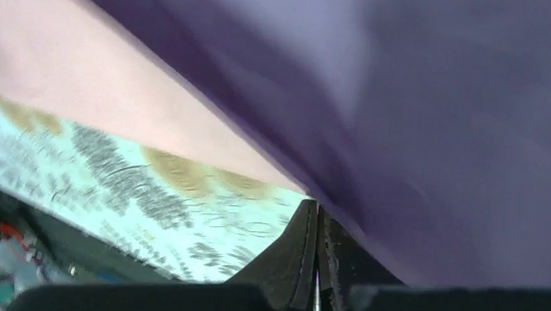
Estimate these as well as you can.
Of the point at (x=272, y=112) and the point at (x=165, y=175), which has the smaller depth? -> the point at (x=272, y=112)
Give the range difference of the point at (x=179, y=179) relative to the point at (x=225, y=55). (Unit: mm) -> 69 mm
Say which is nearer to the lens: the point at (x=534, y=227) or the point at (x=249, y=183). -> the point at (x=534, y=227)
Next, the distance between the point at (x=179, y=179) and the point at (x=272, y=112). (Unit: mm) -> 83 mm
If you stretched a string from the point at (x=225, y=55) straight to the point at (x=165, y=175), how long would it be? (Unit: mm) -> 93 mm
